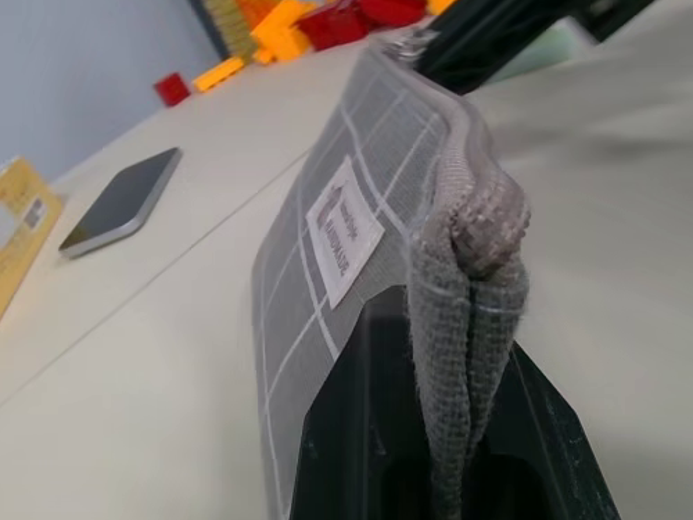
<question>Guess how far the small white label seen at <343, 228> is from the lens. In inches, please. No need to be exact.</question>
<answer>6</answer>
<question>closest to cam between the spot at pixel <488, 64> and the spot at pixel <362, 39>?</question>
<answer>spot at pixel <488, 64></answer>
<question>How far from the camera would you say the spot at pixel <0, 380> is, in inches? No need to be exact.</question>
<answer>12</answer>
<question>At what distance from the camera does the spot at pixel <247, 60> appear, in inches? No need to be exact.</question>
<answer>25</answer>
<question>Estimate depth: the spot at pixel <172, 29>. In inches, please. No need to be exact.</question>
<answer>35</answer>
<question>Find which of the spot at pixel <305, 431> and the spot at pixel <212, 459> lies farther from the camera.</question>
<answer>spot at pixel <212, 459></answer>
